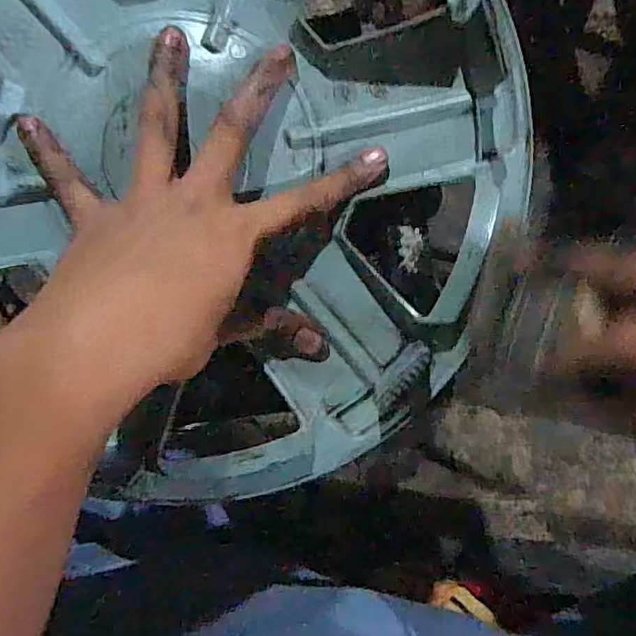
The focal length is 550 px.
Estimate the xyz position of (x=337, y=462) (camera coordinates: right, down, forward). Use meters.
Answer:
(0.012, 0.078, 0.298)

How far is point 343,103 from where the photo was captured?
0.291 m

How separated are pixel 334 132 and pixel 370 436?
0.165 metres

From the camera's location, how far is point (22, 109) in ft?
0.968

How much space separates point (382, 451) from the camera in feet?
2.344

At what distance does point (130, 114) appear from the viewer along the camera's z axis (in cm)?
28.9

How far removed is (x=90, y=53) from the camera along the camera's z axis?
0.939 feet

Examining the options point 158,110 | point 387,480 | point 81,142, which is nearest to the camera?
point 158,110

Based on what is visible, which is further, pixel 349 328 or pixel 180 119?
pixel 349 328

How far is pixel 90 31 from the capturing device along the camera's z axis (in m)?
0.287

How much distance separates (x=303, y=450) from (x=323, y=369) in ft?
0.144

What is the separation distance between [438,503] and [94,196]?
0.589m

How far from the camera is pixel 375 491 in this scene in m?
0.710

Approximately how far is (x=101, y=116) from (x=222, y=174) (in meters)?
0.076

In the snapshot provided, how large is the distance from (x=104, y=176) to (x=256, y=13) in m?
0.114

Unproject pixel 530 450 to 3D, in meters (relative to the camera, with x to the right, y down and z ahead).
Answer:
(0.280, 0.174, 0.707)

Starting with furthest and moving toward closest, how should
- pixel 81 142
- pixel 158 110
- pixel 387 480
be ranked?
pixel 387 480, pixel 81 142, pixel 158 110

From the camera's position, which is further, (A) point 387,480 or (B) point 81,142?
(A) point 387,480

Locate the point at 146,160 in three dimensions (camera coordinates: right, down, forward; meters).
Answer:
(-0.080, -0.075, 0.269)

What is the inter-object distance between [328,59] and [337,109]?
0.027 m

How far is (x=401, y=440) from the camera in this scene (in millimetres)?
719

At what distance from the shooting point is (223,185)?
271mm
